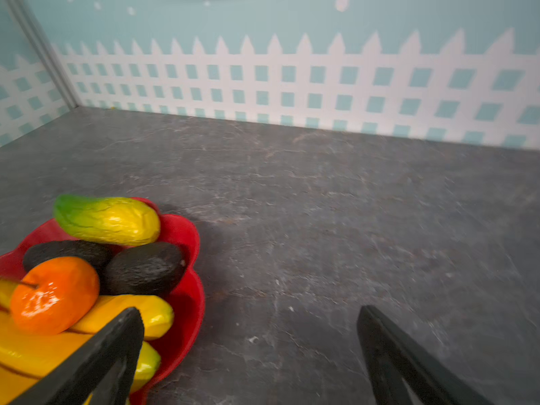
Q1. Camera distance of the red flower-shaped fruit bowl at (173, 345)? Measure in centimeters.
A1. 18.9 cm.

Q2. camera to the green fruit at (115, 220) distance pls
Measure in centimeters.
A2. 24.2 cm.

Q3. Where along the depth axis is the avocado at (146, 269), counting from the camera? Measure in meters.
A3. 0.224 m.

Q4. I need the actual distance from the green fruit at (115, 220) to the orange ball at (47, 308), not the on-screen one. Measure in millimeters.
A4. 86 mm.

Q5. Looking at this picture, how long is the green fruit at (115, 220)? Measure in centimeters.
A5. 12.1 cm.

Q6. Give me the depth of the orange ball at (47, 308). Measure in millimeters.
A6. 187 mm.

